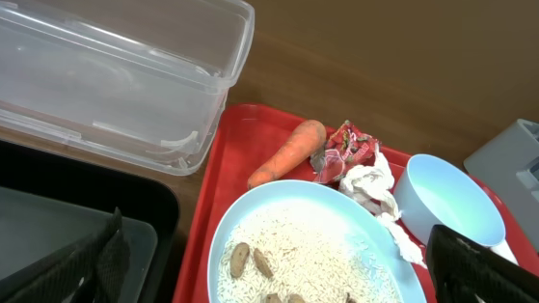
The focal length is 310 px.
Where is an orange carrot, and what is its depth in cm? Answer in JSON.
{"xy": [308, 138], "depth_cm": 34.7}
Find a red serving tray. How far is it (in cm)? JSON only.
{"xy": [256, 127], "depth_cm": 37.6}
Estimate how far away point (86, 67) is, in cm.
23.1
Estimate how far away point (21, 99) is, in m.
0.260
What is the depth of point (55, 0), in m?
0.370
